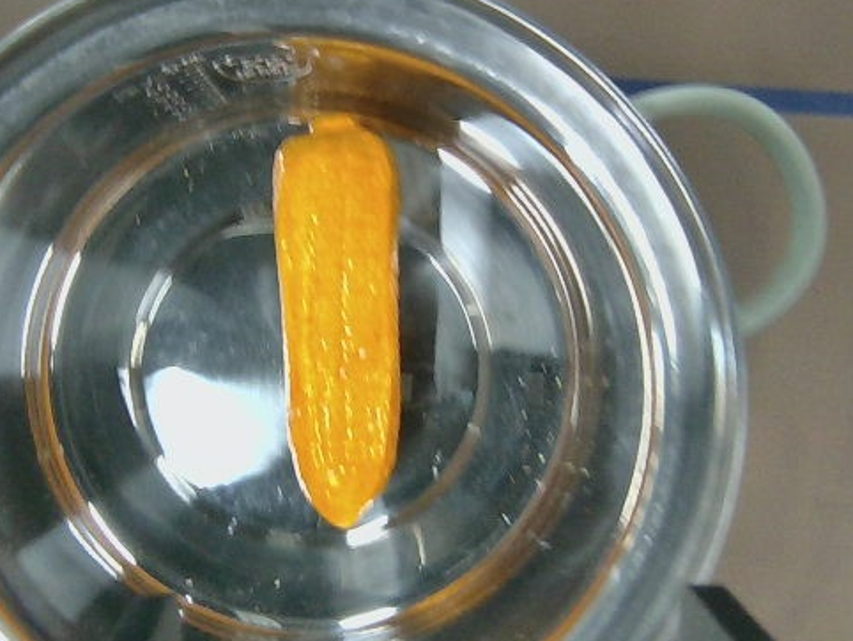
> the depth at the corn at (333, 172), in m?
0.258
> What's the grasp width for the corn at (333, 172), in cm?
3.6
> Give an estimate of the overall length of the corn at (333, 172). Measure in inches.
5.3
